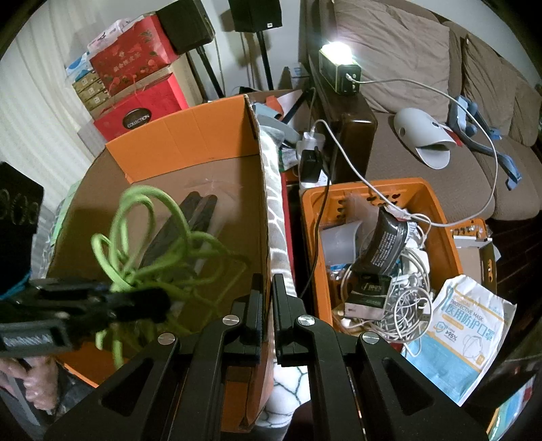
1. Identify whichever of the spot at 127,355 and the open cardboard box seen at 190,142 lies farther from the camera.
The open cardboard box seen at 190,142.
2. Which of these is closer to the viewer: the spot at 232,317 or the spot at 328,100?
The spot at 232,317.
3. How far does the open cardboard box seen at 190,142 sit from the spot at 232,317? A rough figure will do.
Approx. 26 cm.
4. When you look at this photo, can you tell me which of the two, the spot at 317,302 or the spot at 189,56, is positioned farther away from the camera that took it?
The spot at 189,56.
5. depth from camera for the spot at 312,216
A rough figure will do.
Approx. 31 cm.
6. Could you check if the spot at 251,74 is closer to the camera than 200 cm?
Yep.
